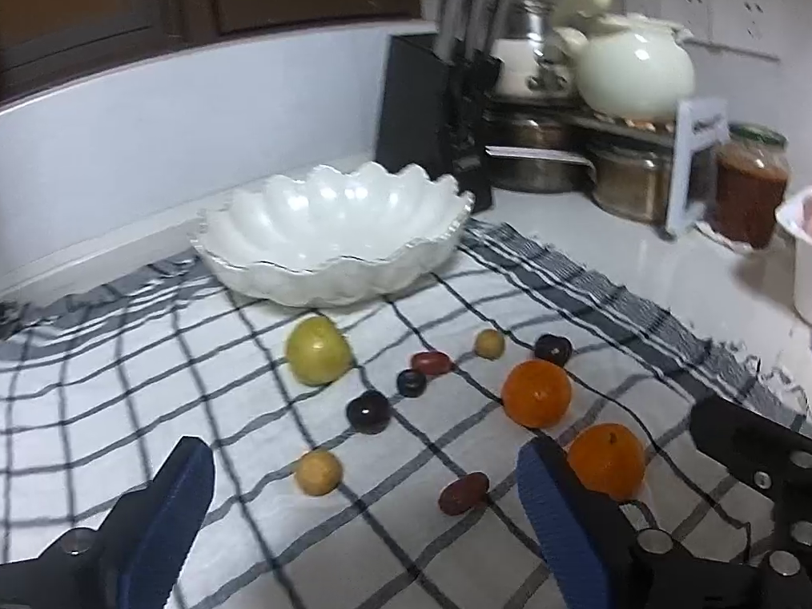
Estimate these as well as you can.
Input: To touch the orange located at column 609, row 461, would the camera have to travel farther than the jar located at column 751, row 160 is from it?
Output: no
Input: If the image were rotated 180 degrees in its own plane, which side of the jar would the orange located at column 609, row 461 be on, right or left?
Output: right
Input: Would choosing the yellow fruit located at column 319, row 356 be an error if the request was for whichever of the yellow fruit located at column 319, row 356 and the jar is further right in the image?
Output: yes
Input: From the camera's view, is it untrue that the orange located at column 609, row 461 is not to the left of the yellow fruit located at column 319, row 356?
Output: no
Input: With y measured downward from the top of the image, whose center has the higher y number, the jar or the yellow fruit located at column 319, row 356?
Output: the yellow fruit
